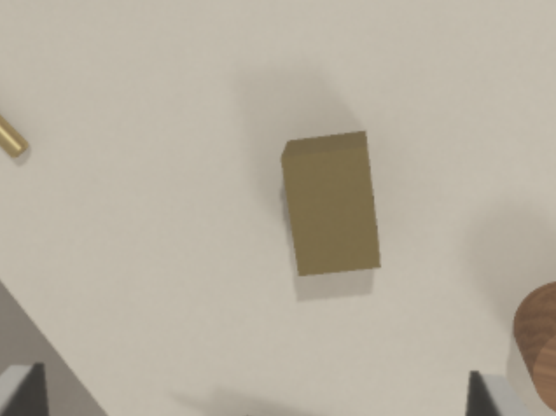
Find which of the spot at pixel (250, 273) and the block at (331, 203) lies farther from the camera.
spot at pixel (250, 273)
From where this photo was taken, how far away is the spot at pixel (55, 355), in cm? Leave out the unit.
91.1
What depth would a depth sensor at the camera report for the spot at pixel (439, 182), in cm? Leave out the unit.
25.6
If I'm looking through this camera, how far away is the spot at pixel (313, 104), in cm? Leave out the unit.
25.3
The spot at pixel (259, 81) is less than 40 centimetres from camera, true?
yes
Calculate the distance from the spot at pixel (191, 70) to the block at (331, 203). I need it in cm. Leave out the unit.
6.3
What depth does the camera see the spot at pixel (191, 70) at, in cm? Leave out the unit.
25.3
